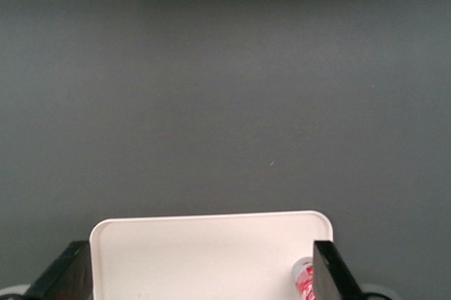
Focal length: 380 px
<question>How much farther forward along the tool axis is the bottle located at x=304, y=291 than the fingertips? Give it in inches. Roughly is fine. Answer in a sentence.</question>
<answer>Counting only the direction the gripper points, the bottle located at x=304, y=291 is ahead of the jaw tips by 13 inches.</answer>
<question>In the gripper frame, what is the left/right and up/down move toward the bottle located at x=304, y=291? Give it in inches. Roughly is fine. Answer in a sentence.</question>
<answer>Centering the claw on the bottle located at x=304, y=291 means moving it 5 inches right and 9 inches down.</answer>
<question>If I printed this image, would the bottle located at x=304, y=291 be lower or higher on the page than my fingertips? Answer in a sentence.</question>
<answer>The bottle located at x=304, y=291 is lower in the image.</answer>
